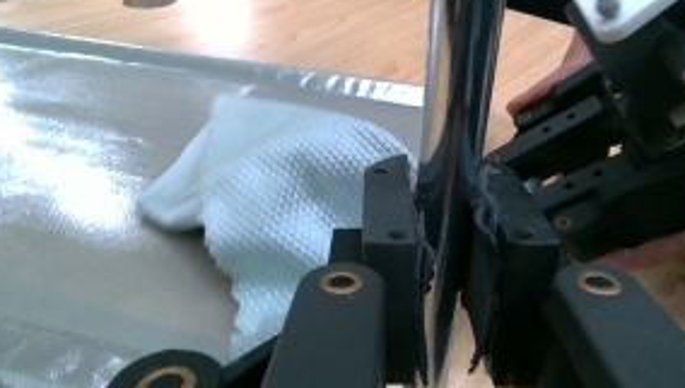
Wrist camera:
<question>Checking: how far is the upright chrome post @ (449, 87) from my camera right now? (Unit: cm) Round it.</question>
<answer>8 centimeters</answer>
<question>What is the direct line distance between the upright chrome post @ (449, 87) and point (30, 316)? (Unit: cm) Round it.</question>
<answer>20 centimeters</answer>
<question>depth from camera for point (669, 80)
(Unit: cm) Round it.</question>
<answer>13 centimeters</answer>
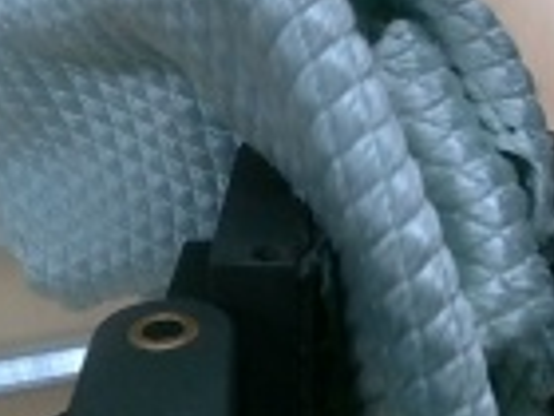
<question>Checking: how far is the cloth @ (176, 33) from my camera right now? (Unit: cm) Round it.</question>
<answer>9 centimeters</answer>
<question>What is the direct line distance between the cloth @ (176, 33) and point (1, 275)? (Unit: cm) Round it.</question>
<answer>11 centimeters</answer>
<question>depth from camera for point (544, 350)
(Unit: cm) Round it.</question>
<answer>8 centimeters</answer>
